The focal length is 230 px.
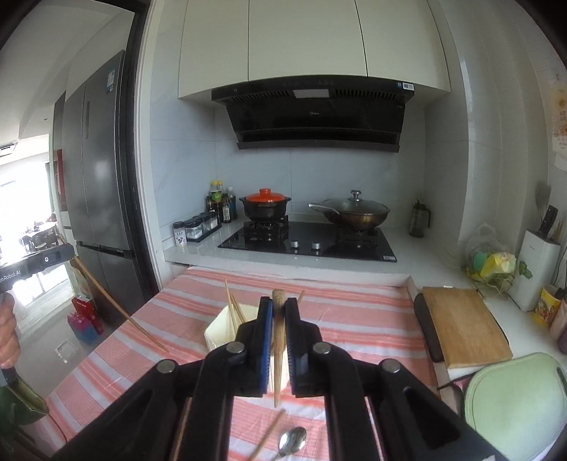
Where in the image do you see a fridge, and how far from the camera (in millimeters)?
(97, 173), 847 millimeters

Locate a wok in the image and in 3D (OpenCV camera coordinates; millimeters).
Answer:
(356, 211), at (293, -77, 874)

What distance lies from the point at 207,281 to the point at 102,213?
75.8 centimetres

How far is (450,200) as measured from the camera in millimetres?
775

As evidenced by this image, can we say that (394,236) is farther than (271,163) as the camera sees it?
No

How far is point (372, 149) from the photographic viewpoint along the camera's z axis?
1.131 m

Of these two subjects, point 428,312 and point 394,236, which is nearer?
point 428,312

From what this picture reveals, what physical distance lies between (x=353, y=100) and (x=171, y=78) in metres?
0.876

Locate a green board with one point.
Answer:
(518, 404)

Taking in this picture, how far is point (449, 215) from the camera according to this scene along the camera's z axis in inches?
30.78

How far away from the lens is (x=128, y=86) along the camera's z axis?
2.089 ft

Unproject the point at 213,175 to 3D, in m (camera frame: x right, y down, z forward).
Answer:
(-0.435, -0.349, 1.341)

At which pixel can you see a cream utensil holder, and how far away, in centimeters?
[222,330], 43.1 centimeters

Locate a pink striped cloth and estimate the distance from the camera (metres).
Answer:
[171,319], 0.572 metres

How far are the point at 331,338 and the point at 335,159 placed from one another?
97.4 centimetres

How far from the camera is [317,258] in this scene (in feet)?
2.807

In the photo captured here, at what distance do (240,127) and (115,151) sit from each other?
656 mm

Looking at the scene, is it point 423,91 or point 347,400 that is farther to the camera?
point 423,91

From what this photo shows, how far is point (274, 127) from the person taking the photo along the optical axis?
3.560 ft

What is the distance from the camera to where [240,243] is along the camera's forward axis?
0.997 metres

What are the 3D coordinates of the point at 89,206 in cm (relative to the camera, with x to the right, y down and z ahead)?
(-112.5, -16.2, 94.1)

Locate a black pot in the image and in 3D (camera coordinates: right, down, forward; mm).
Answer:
(266, 206), at (-78, -108, 1016)

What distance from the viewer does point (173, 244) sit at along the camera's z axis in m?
1.001
